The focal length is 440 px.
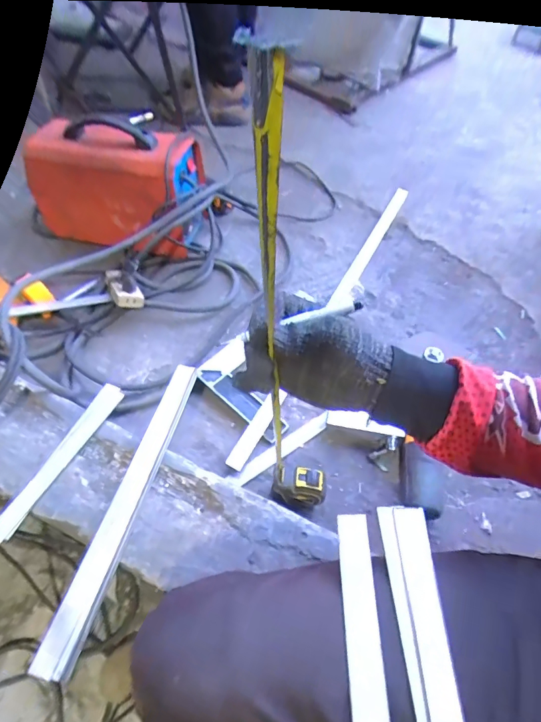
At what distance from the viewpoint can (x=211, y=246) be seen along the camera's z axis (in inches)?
36.18

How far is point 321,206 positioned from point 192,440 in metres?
0.659

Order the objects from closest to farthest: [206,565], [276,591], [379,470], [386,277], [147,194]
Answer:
[276,591] < [206,565] < [379,470] < [147,194] < [386,277]

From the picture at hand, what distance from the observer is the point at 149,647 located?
353 mm

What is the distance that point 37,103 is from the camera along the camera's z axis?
1216mm

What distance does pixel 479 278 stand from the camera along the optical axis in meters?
0.927

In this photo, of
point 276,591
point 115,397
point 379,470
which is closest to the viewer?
point 276,591

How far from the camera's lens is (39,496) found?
0.556m

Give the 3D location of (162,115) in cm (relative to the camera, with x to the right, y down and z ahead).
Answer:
(-30.5, -69.5, 123.7)

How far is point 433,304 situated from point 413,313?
2.03 inches

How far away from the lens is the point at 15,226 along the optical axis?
39.46 inches

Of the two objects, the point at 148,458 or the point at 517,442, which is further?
the point at 148,458

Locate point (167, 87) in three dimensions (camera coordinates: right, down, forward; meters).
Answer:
(-0.263, -0.700, 1.119)

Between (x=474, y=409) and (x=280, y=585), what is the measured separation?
0.221 m

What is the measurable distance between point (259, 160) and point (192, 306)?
625 mm

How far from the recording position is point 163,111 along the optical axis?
121.9 cm

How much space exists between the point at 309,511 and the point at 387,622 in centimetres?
28.7

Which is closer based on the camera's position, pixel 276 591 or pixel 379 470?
pixel 276 591

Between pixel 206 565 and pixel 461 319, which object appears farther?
pixel 461 319

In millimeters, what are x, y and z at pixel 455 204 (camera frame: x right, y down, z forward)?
(455, -386, 1076)

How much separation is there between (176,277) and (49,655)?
679mm

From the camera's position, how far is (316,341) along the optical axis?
1.157 ft

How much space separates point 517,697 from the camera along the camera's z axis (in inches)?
12.23
